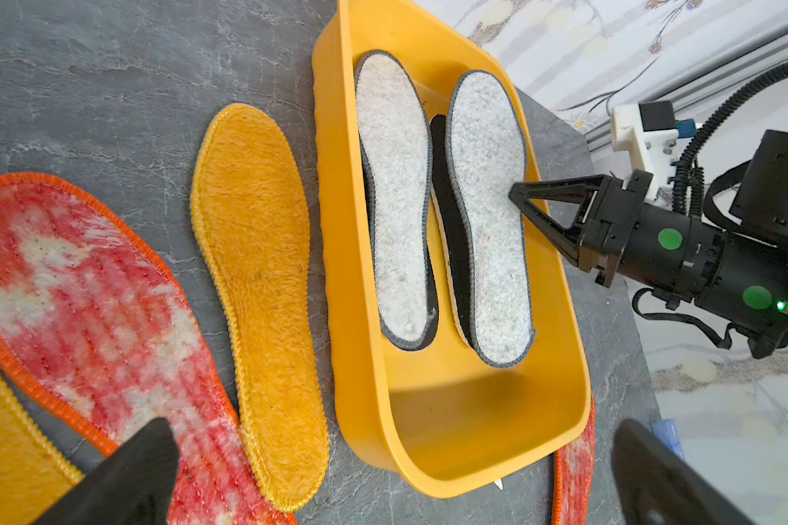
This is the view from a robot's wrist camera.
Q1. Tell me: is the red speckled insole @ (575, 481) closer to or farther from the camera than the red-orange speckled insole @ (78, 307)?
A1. Farther

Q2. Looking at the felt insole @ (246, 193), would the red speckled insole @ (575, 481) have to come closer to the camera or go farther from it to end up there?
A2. Closer

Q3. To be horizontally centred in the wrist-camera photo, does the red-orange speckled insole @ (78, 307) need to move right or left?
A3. Right

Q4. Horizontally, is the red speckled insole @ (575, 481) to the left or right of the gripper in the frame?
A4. Right

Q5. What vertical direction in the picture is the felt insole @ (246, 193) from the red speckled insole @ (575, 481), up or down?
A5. Up

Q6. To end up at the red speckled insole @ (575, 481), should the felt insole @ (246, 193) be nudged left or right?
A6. Right

